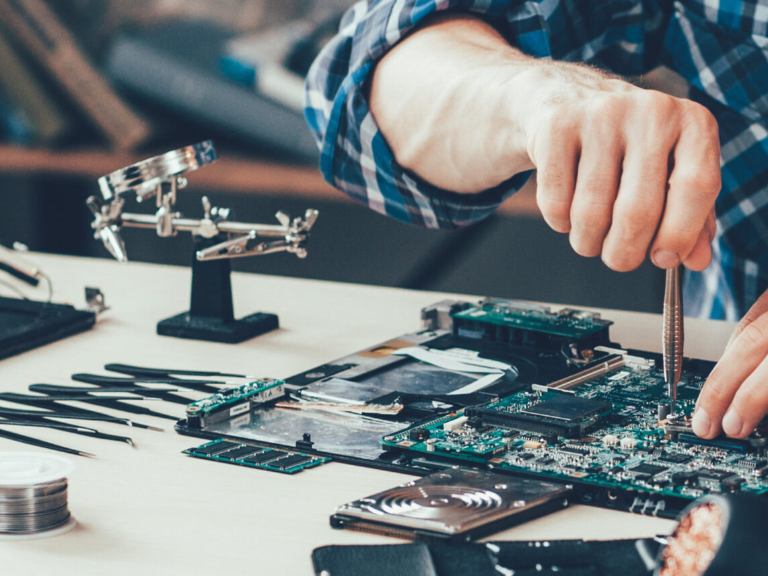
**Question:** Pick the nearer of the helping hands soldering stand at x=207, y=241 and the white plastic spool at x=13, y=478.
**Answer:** white plastic spool

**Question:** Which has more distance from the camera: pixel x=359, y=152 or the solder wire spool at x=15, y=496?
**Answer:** pixel x=359, y=152

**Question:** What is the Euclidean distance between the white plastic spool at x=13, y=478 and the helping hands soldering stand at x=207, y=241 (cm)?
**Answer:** 35.4

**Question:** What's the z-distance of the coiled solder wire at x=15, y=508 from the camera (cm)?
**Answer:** 83.0

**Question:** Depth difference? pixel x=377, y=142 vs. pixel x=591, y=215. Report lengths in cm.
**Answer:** 27.5

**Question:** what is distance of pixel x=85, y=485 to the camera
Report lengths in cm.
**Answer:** 89.1

